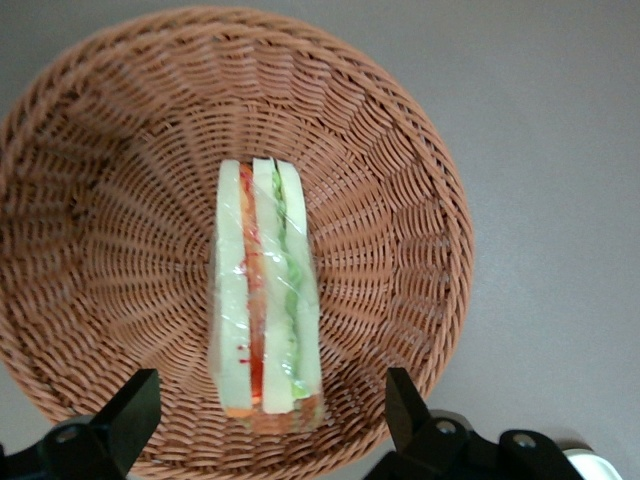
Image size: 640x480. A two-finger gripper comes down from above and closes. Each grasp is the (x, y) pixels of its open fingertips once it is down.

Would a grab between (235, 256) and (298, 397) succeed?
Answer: No

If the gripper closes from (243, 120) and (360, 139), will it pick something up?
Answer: No

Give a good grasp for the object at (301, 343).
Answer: [[190, 341], [349, 285]]

